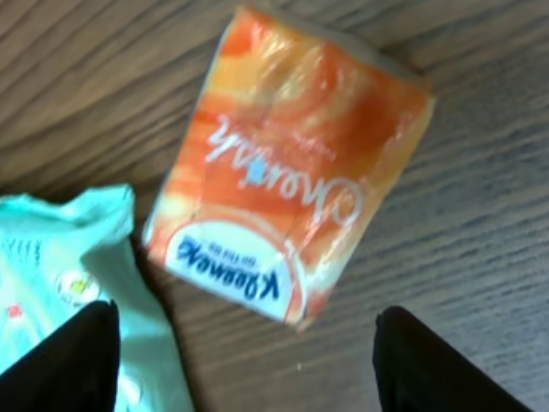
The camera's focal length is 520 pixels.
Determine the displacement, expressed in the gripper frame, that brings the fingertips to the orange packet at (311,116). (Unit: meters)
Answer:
0.014 m right, 0.025 m up and 0.043 m forward.
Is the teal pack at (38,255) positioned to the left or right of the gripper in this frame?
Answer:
Left.
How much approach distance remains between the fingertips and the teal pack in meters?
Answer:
~0.046 m.
